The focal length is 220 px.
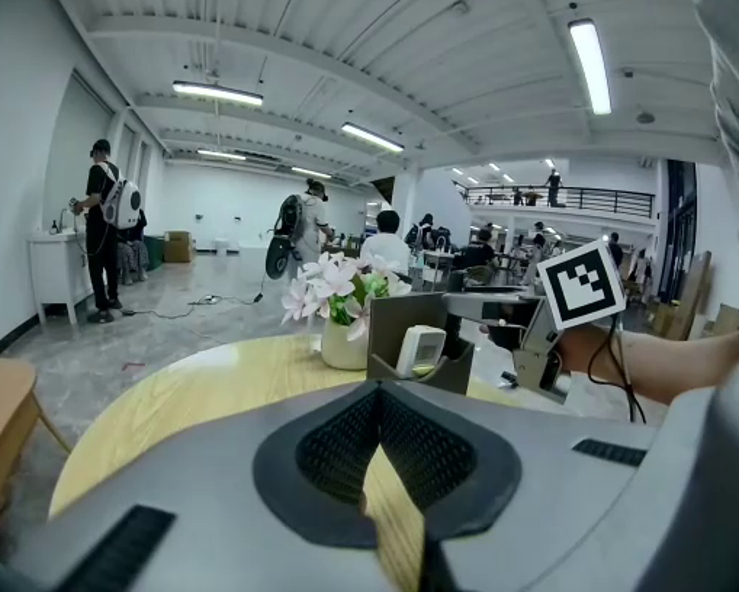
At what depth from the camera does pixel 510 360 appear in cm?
187.4

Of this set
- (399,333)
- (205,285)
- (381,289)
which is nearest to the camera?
(399,333)

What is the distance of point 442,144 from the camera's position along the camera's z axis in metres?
3.424

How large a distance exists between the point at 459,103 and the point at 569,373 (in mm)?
3399

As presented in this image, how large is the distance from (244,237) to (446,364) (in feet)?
19.875

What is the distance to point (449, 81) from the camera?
1759 millimetres

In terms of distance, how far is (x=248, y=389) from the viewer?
281 millimetres

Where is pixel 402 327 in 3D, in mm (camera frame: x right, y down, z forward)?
(41, 39, 267)

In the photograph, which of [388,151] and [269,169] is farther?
[269,169]

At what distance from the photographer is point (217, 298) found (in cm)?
246.7

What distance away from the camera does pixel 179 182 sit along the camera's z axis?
13.157 feet

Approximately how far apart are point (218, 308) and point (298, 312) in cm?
247.0

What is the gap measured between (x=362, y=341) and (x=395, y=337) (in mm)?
105

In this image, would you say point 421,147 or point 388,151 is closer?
point 421,147

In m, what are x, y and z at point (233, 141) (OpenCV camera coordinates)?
(-3.057, -3.347, 3.719)

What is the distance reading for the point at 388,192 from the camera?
5.109 meters

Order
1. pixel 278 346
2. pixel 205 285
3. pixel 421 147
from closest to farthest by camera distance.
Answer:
pixel 278 346 < pixel 205 285 < pixel 421 147

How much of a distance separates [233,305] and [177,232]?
3.159 meters

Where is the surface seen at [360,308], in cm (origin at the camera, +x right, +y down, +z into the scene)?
(-1.3, 1.8, 32.0)

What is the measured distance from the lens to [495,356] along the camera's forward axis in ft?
6.409

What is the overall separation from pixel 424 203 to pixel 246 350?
15.915 ft

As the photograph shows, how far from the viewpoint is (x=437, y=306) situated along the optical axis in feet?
1.008

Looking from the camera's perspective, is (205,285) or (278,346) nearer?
(278,346)
